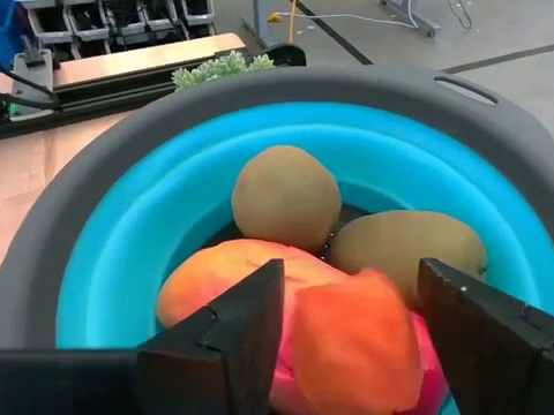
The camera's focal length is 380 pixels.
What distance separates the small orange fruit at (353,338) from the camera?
approx. 9.6cm

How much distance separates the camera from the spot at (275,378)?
approx. 10.7cm

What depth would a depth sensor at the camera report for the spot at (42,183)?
approx. 46.7cm

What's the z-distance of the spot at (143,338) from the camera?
approx. 15.1cm

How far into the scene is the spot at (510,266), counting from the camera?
approx. 13.9cm

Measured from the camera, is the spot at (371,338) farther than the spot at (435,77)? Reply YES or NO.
NO

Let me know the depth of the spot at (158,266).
approx. 17.3cm

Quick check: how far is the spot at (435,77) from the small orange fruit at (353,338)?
approx. 15.1cm

